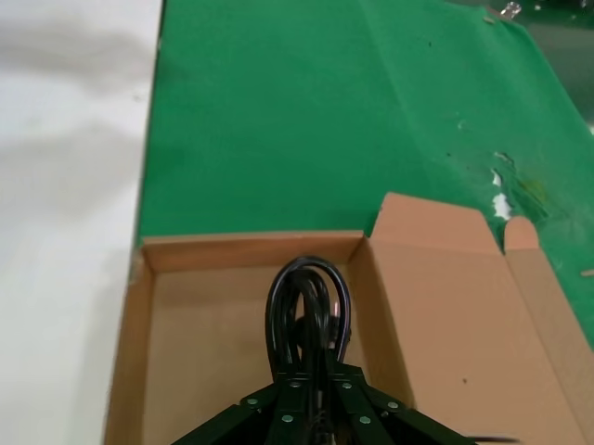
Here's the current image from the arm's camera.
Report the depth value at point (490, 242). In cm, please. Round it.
Close to 37 centimetres.
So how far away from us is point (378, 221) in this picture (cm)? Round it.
I'd estimate 31 centimetres.
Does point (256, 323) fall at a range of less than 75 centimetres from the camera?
Yes.
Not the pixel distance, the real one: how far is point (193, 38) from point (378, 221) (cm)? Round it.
Best guess: 34 centimetres.
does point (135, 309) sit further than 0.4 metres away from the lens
No.
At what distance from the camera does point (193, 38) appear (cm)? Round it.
It's roughly 46 centimetres from the lens.
